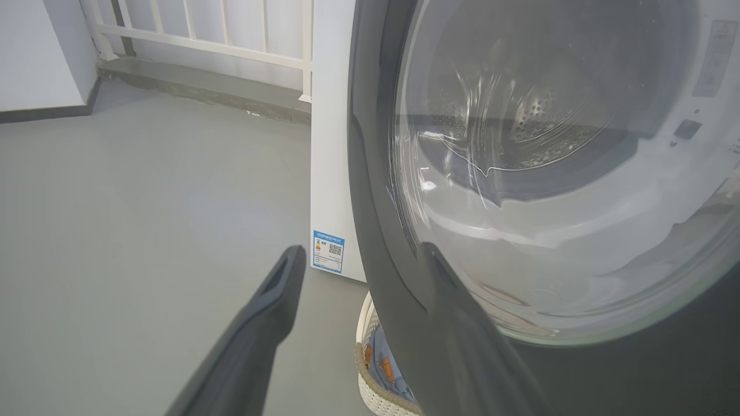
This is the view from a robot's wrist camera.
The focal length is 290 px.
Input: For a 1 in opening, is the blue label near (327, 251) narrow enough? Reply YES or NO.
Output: NO
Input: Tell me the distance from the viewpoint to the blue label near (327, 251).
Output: I'd say 58.8 cm.
